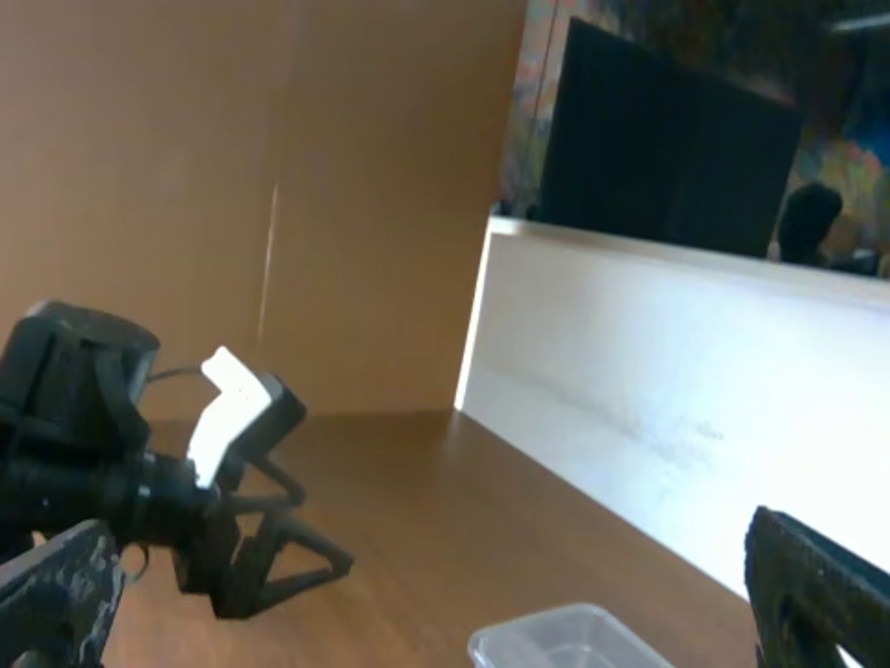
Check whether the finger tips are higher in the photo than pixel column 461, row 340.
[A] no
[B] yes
A
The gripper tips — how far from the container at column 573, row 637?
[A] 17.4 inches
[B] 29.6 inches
A
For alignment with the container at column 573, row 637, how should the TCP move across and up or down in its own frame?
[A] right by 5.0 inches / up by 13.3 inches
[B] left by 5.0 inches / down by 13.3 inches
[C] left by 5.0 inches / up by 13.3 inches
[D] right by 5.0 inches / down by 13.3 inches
D
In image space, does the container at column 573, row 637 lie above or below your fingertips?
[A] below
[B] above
A
